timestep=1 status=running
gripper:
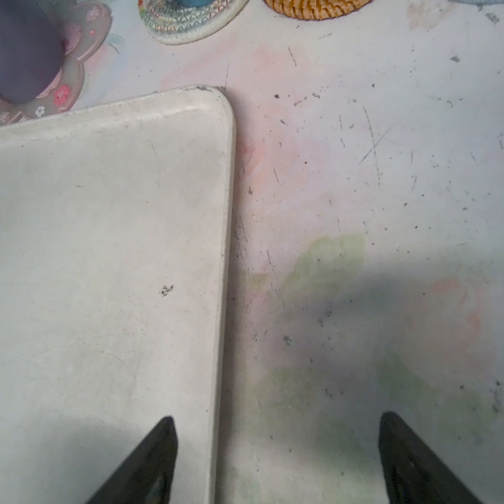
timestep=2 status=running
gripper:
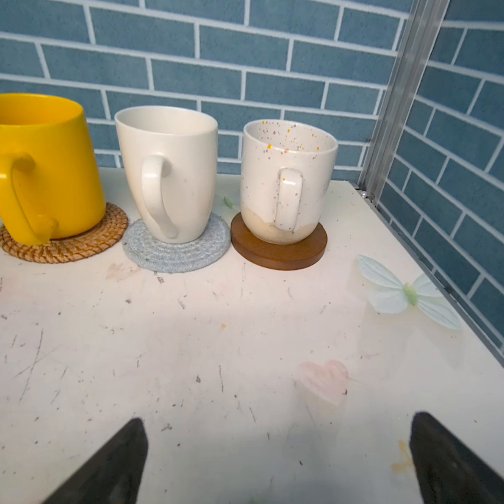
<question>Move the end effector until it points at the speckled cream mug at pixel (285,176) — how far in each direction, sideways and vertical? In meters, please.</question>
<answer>Right 0.011 meters, up 0.045 meters</answer>
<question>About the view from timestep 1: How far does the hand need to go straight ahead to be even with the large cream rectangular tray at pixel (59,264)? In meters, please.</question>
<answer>0.118 meters</answer>
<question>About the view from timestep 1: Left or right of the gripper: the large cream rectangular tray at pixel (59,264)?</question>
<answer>Left</answer>
